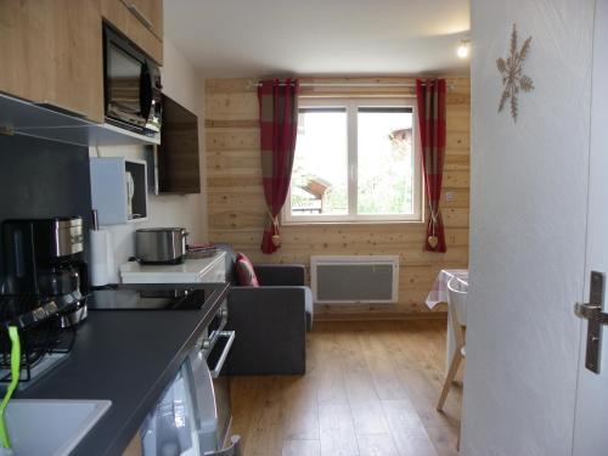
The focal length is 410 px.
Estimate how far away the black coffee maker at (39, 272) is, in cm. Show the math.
Endpoints: (20, 219), (20, 315)
True span ~ 30.7 cm
Span in the image = 315 - 219 = 96 px
Distance = focal length * true span / span in the image = 410 * 30.7 / 96 = 131.1 cm
